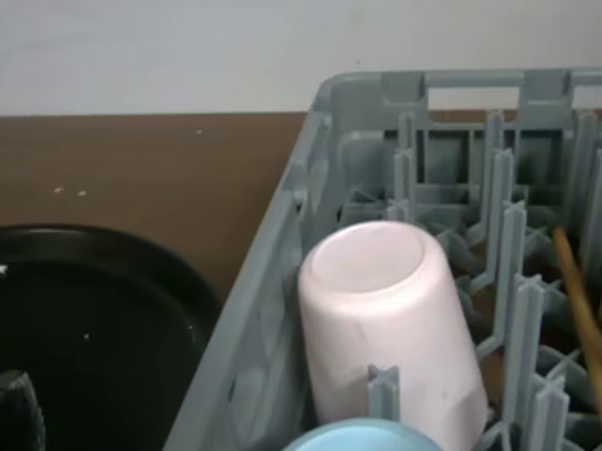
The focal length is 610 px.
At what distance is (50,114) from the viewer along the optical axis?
70.0 cm

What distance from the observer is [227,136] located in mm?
608

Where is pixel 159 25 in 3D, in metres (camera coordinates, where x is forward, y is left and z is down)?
(0.614, 0.143, -0.203)

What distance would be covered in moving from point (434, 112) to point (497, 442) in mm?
266

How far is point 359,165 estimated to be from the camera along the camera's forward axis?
44.5cm

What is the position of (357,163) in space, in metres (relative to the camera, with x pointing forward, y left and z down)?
(0.444, -0.042, -0.046)

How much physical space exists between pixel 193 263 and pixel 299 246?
0.148 metres

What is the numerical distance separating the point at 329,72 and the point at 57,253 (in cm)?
31.5

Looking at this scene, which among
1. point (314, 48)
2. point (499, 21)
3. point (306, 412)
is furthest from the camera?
point (314, 48)

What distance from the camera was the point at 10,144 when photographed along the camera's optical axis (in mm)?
640

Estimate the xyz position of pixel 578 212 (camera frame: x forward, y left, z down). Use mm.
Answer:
(390, -180, -9)

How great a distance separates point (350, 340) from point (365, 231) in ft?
0.161

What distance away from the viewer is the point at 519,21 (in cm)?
54.8

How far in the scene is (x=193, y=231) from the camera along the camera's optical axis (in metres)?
0.471

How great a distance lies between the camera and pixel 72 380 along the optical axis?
1.130 ft

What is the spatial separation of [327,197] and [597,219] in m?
0.157

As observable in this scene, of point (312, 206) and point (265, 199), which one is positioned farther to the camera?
point (265, 199)

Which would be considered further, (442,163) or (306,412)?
(442,163)

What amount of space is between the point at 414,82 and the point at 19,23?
0.451 metres

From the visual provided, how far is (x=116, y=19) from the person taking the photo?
2.034ft

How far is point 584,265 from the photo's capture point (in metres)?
0.347

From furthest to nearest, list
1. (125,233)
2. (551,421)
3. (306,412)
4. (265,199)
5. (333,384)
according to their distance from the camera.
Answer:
1. (265,199)
2. (125,233)
3. (306,412)
4. (333,384)
5. (551,421)

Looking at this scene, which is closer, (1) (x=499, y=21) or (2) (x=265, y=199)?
(2) (x=265, y=199)
